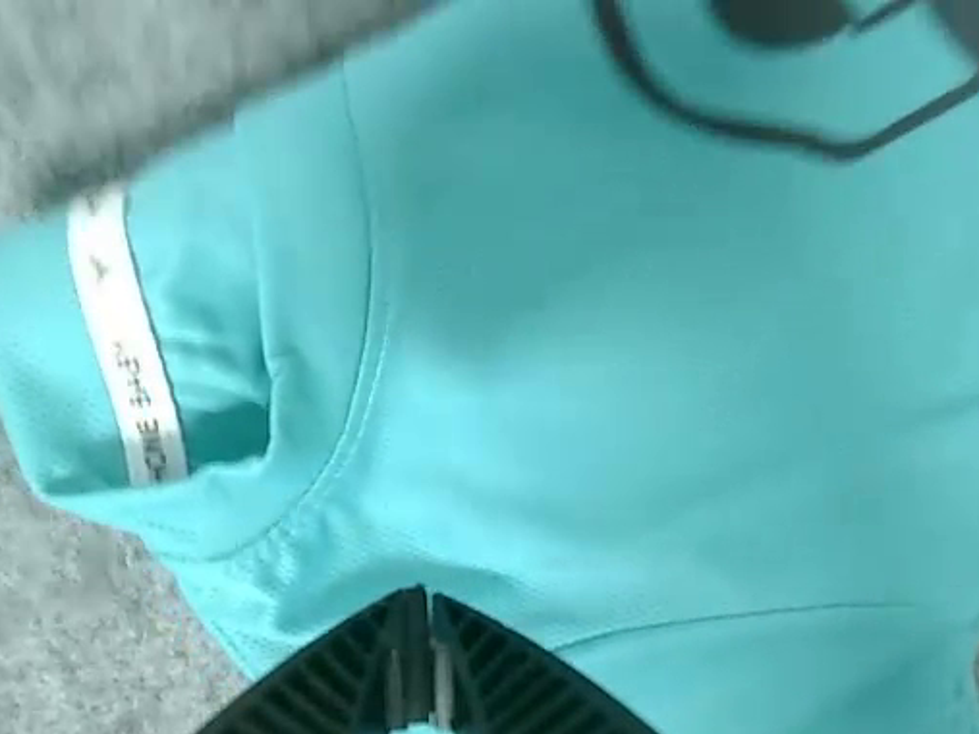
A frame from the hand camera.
Operator: What is the distance between the camera and the white neck label in m?
Robot: 0.155
Operator: What's the distance from my viewpoint to the teal shirt in m?
Robot: 0.157
Operator: How long is the white neck label please in m?
Robot: 0.051
Operator: To grasp the white neck label, what opening width is needed in m?
Robot: 0.011
